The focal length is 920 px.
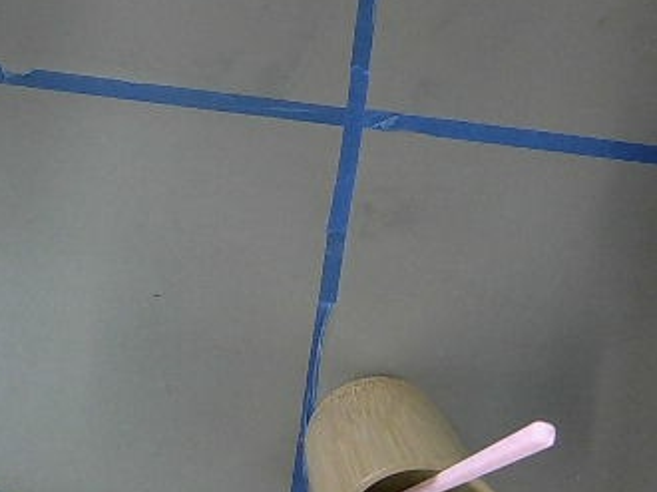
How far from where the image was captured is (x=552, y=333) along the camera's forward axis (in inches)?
20.59

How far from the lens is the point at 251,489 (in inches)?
20.57

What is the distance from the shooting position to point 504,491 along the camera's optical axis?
1.753 feet

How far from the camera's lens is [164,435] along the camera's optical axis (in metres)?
0.51

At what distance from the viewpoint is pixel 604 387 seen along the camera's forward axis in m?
0.53

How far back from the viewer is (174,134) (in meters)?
0.49

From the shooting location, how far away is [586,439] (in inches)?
21.01

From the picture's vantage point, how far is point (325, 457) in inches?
17.85

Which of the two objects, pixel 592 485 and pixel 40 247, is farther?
pixel 592 485

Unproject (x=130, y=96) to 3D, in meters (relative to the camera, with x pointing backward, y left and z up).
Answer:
(-0.484, 0.106, 0.080)

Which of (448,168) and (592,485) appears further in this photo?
(592,485)

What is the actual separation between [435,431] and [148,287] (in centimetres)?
17.3

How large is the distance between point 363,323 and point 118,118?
0.17 metres

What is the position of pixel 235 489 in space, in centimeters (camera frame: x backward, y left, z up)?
(-52.2, 5.2, -13.7)

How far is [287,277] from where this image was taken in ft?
1.66

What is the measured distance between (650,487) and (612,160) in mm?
187

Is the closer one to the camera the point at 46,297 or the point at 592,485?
the point at 46,297

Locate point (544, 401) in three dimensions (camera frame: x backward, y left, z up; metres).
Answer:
(-0.529, -0.120, -0.086)

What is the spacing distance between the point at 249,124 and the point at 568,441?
0.25 metres

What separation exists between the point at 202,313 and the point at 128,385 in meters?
0.06

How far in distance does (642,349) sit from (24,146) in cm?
35.7
